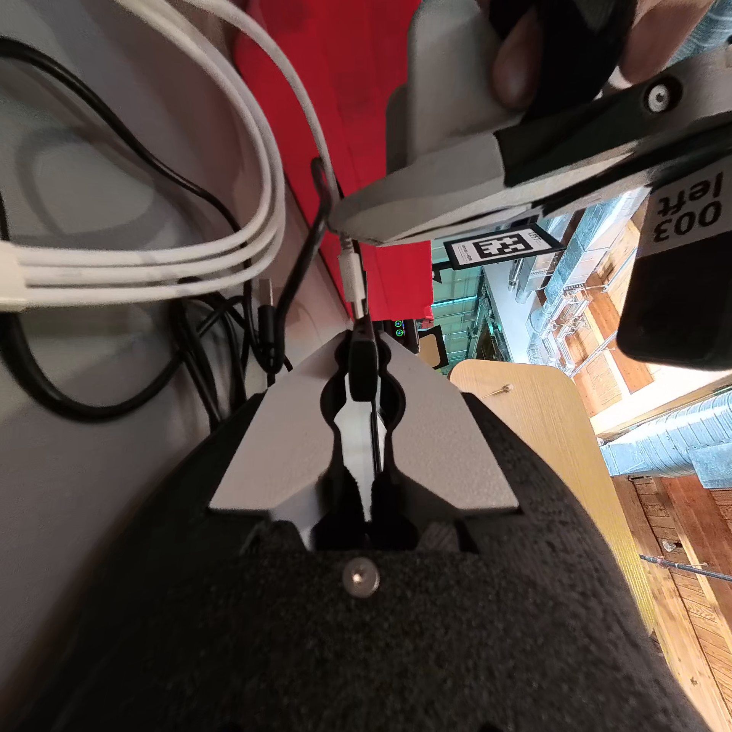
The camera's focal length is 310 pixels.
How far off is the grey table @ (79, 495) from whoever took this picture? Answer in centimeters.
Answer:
6.4 centimeters.
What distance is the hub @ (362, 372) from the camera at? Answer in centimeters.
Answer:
9.6 centimeters.
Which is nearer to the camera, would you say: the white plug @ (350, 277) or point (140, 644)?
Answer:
Point (140, 644).
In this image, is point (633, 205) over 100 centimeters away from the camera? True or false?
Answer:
True.
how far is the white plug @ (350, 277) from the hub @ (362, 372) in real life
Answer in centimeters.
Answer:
4.1 centimeters.
